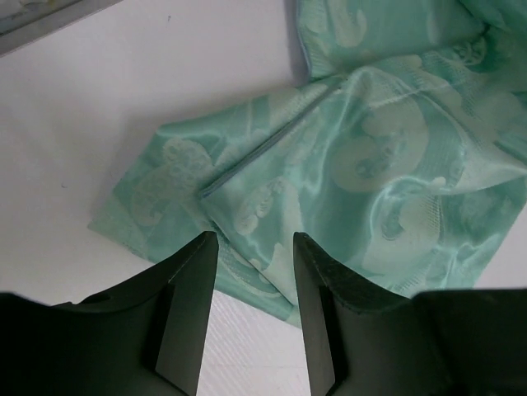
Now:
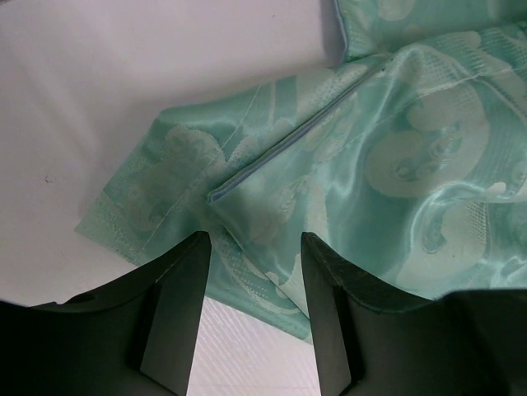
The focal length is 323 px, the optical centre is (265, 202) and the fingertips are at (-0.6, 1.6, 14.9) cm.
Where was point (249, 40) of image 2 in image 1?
[229, 66]
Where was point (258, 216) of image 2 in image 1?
[241, 211]
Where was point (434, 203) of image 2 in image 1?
[389, 196]
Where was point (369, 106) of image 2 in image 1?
[330, 118]
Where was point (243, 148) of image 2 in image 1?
[226, 154]
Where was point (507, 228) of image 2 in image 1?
[459, 218]
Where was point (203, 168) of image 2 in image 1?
[194, 172]
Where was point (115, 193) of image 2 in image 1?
[122, 194]
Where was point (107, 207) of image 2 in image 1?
[115, 206]
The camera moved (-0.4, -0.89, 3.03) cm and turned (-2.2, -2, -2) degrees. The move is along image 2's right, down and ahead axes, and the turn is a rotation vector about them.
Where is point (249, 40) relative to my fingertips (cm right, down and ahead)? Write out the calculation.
In image 1: (229, 66)
Lens distortion: small
Without the rotation = (229, 66) rotated by (2.2, 2, 2) degrees = (245, 51)
Parallax in y = 51 − 40 = 11 px
Pixels from centre = 51 − 202 = -151 px
Depth = (focal length × move down − pixels from centre × move ahead) ÷ parallax = (323 × (-0.89) − (-151) × 3.03) ÷ 11 = (-287.47 − (-457.53)) ÷ 11 = 170.06 ÷ 11 = 15.5 cm
Right of the camera = (x − centre x) × depth ÷ focal length = (249 − 265) × 15.5 ÷ 323 = -0.8 cm
Down from the camera = (y − centre y) × depth ÷ focal length = (40 − 202) × 15.5 ÷ 323 = -7.8 cm
From the fingertips = (right, down, depth) − fingertips = (-0.8, -7.8, 15.5) − (-0.6, 1.6, 14.9) = (-0.2, -9.4, 0.6) cm
Would closing now pinch that exact spot? no
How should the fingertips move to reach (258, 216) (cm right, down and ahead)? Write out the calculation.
In image 1: (241, 211)
Lens distortion: small
Without the rotation = (241, 211) rotated by (2.2, 2, 2) degrees = (252, 198)
Parallax in y = 198 − 216 = -18 px
Pixels from centre = 198 − 202 = -4 px
Depth = (focal length × move down − pixels from centre × move ahead) ÷ parallax = (323 × (-0.89) − (-4) × 3.03) ÷ (-18) = (-287.47 − (-12.12)) ÷ (-18) = -275.35 ÷ (-18) = 15.3 cm
Right of the camera = (x − centre x) × depth ÷ focal length = (258 − 265) × 15.3 ÷ 323 = -0.3 cm
Down from the camera = (y − centre y) × depth ÷ focal length = (216 − 202) × 15.3 ÷ 323 = 0.7 cm
From the fingertips = (right, down, depth) − fingertips = (-0.3, 0.7, 15.3) − (-0.6, 1.6, 14.9) = (0.3, -0.9, 0.4) cm
Would closing now pinch that exact spot? maybe
